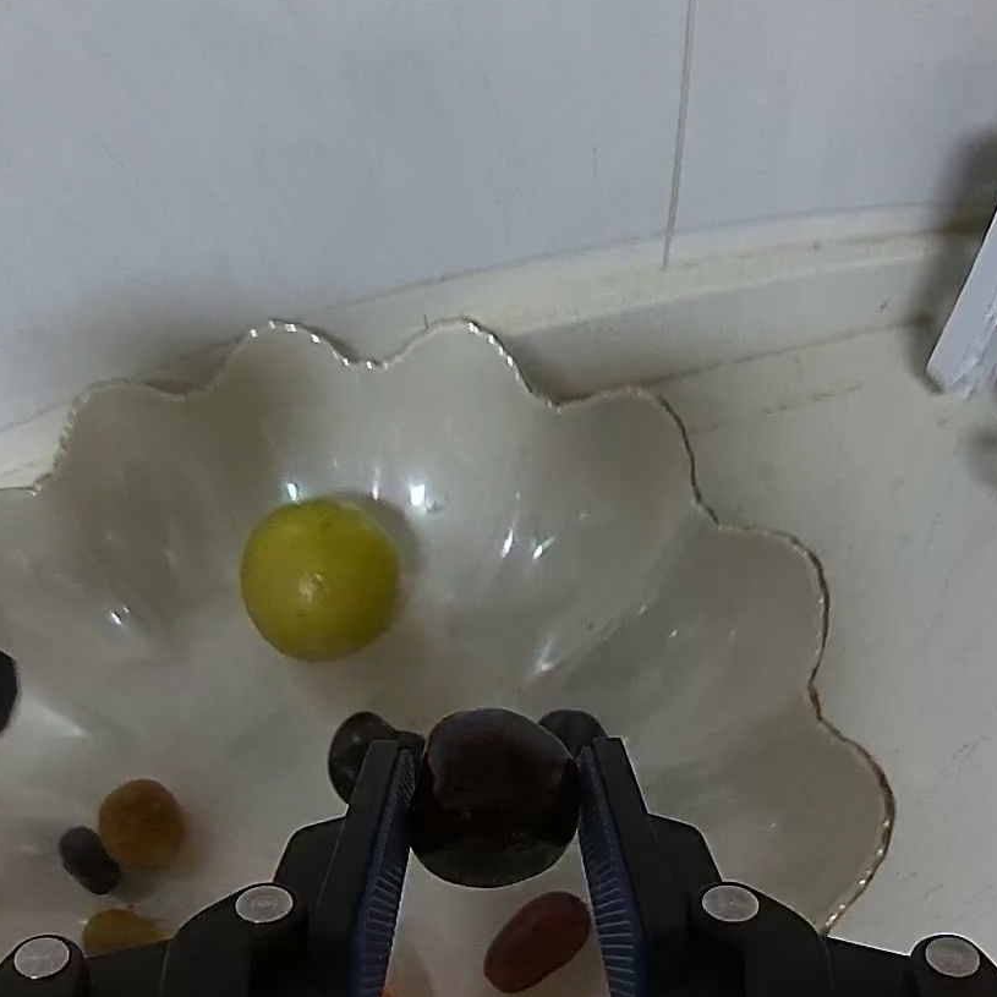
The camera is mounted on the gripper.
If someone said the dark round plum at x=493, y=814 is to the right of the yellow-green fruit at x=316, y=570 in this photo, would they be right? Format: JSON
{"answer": "yes"}
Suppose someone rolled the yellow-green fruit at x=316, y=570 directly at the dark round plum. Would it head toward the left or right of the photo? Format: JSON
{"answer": "right"}
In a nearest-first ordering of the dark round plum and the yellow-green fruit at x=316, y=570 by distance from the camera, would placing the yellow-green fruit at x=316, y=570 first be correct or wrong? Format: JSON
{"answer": "wrong"}
